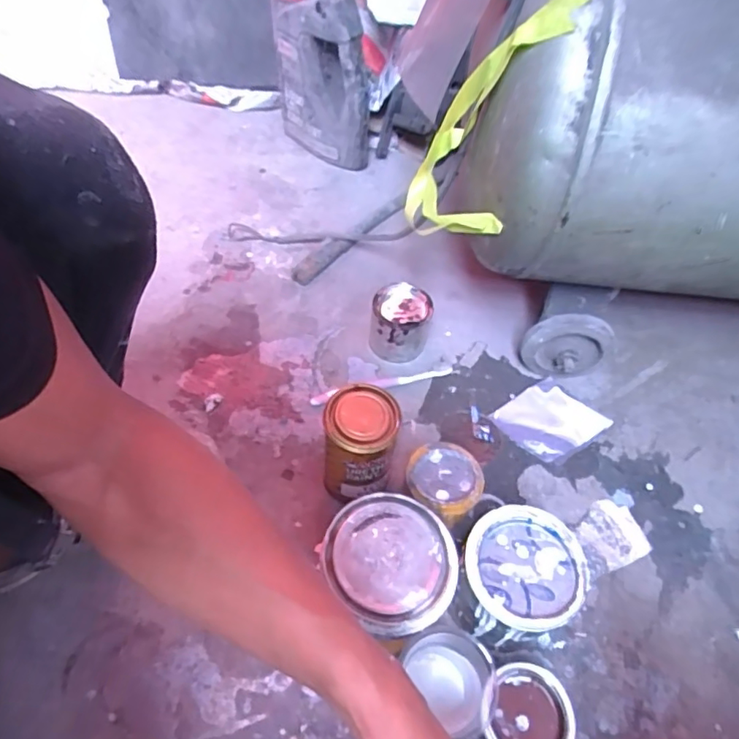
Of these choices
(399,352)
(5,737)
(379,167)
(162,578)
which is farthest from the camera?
(379,167)

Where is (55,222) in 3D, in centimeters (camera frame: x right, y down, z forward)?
(-14.5, -6.8, 25.0)

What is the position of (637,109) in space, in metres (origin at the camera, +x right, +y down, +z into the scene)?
(0.191, -0.185, 0.386)

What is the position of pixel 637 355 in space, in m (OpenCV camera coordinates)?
(0.362, -0.019, 0.733)

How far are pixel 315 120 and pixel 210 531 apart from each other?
81.6cm

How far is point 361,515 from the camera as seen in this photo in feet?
1.443

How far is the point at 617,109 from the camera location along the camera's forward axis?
385 mm

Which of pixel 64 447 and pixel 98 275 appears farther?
pixel 98 275

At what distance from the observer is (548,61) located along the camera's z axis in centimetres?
38.8

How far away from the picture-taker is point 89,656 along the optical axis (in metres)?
0.492

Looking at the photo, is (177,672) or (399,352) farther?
(399,352)

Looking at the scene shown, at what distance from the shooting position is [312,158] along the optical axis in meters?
0.969

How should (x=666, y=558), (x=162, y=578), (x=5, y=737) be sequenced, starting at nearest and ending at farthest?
(x=162, y=578), (x=5, y=737), (x=666, y=558)

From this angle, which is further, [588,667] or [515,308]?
[515,308]

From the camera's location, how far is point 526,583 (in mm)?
446

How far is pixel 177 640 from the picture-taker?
1.657 ft

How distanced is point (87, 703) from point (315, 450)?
309 millimetres

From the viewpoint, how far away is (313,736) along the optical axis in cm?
47.0

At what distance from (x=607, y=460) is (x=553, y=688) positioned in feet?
0.950

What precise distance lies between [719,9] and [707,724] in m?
0.581

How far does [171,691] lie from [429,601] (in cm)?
25.8

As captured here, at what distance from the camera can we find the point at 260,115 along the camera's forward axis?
1049 mm
